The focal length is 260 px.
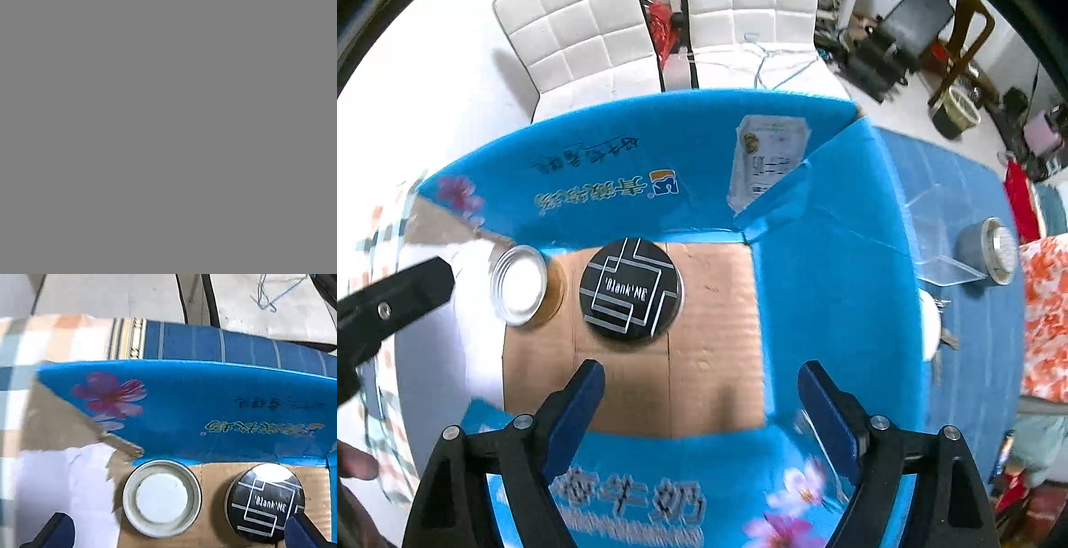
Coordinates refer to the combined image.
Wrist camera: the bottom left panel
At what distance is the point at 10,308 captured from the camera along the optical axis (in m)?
0.758

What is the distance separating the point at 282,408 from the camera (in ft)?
0.563

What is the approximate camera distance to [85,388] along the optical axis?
154mm

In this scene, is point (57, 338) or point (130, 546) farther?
point (57, 338)

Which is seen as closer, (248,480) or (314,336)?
(248,480)

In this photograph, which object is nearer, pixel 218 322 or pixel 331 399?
pixel 331 399

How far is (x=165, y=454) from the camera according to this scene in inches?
8.95

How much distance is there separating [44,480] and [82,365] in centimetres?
7.5

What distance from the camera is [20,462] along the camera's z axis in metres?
0.127

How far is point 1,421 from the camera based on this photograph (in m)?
0.236

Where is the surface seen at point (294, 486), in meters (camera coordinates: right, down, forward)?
(0.115, 0.067, 0.210)

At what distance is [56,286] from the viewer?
67.0 centimetres

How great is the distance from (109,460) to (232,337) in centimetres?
18.6

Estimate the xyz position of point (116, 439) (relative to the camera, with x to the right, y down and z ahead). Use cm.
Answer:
(-4.1, 2.2, 20.3)

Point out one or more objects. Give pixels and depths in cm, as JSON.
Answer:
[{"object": "blue striped cloth", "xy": [261, 349], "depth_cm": 27.7}, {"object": "black round tin", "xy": [266, 502], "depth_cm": 20.5}, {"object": "open blue milk carton box", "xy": [282, 422], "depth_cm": 18.6}, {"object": "silver tin", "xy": [161, 497], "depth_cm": 20.2}]

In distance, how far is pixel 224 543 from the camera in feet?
0.716

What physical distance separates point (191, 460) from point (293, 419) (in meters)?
0.100
